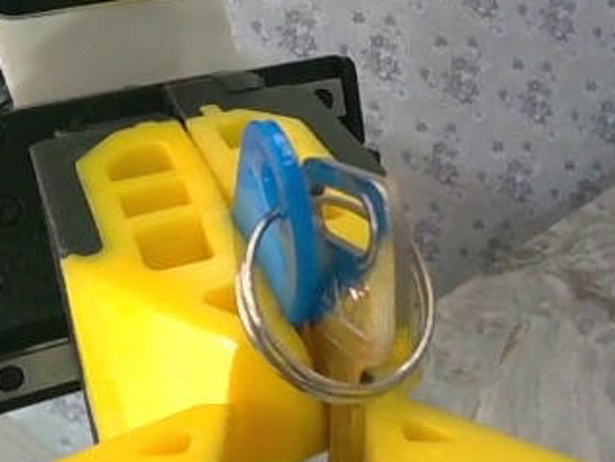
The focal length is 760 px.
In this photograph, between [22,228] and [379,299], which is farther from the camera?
[22,228]

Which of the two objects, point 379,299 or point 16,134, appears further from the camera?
point 16,134

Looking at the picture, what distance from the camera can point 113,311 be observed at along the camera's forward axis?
0.099 m

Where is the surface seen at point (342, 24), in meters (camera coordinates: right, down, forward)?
(0.034, -0.199, 0.714)

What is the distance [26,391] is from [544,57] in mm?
702

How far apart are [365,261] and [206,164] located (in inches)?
1.93

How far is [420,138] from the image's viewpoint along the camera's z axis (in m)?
0.772

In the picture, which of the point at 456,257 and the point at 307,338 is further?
the point at 456,257

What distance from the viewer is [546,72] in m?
0.770

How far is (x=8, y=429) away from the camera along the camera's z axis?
0.481 m

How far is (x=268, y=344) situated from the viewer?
0.089 m

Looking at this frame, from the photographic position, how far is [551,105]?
2.573 feet

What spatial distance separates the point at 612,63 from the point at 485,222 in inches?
8.30

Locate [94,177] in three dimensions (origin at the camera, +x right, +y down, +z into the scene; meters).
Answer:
(-0.034, -0.009, 0.119)

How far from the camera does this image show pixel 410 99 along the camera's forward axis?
75.5 cm

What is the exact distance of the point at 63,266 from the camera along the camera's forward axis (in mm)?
104

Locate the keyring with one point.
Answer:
(344, 391)
